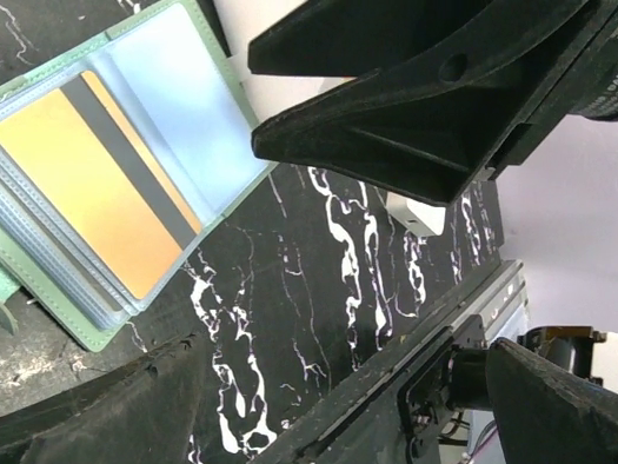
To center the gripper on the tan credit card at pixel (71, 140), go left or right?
left

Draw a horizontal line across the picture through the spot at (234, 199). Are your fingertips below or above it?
below

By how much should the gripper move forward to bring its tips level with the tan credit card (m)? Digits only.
0.093

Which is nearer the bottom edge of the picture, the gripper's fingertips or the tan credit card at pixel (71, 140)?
the gripper's fingertips

